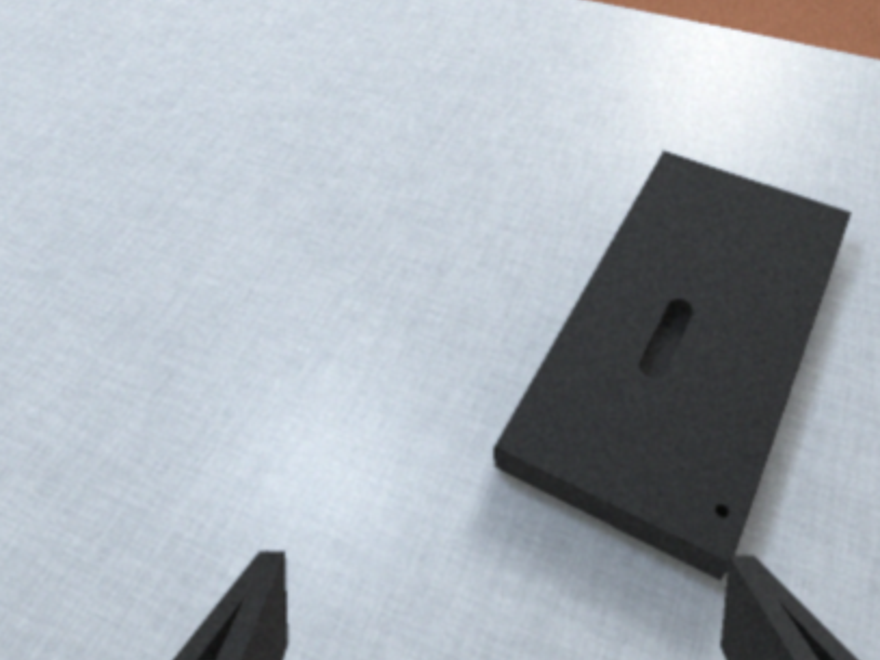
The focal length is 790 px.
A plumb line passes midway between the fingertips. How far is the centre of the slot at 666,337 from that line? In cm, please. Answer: 13.1
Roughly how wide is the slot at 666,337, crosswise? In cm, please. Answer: 0.9
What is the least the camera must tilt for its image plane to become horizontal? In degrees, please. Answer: 34
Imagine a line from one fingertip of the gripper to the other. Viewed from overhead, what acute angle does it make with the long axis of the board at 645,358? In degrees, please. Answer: 61
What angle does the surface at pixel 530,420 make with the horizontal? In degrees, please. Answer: 0
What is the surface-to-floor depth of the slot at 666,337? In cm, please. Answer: 0.7
